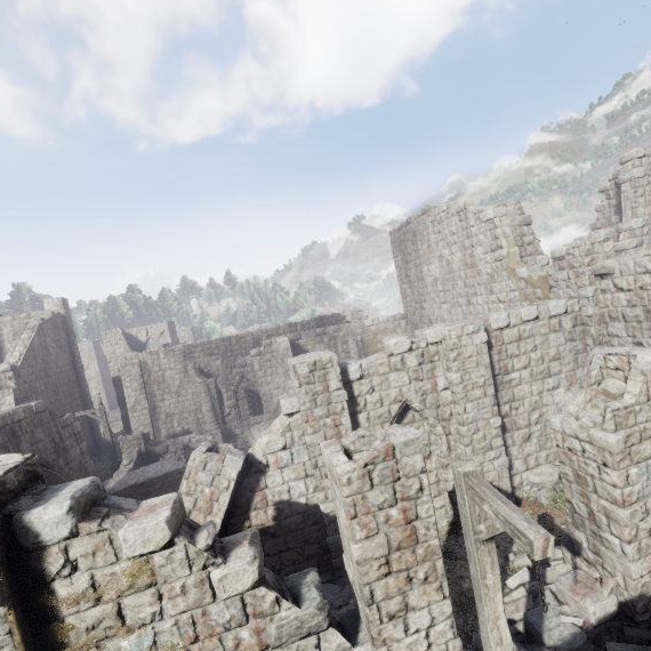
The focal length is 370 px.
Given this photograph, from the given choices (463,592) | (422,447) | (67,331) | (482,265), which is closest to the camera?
(422,447)

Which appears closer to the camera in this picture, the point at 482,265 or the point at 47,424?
the point at 47,424

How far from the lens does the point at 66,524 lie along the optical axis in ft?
15.1

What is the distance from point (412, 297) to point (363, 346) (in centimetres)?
497

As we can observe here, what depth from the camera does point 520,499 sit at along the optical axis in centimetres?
1138

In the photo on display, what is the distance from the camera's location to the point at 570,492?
23.0 feet

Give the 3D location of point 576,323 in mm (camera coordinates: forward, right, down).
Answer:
(11992, 8479, -36)

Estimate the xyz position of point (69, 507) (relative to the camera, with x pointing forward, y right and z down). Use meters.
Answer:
(4.62, -3.18, 2.28)

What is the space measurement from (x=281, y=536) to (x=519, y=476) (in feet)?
25.5

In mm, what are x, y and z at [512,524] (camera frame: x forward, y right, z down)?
(3389, 1802, 1925)

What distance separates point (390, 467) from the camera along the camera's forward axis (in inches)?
202

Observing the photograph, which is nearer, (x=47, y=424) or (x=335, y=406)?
(x=335, y=406)

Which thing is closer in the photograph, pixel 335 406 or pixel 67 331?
pixel 335 406

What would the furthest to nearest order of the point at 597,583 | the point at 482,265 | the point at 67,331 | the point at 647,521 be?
the point at 67,331, the point at 482,265, the point at 597,583, the point at 647,521

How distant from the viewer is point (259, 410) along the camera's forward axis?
2791cm

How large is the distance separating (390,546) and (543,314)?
9.74 meters

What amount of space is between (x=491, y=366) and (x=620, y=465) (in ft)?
18.3

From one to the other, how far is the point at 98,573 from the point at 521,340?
1184 centimetres

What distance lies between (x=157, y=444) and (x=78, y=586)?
67.1 feet

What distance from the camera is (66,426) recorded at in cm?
1546

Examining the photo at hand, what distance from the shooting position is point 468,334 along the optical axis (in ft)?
35.6

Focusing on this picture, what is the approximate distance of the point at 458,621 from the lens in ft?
25.0

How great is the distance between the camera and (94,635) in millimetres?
4660
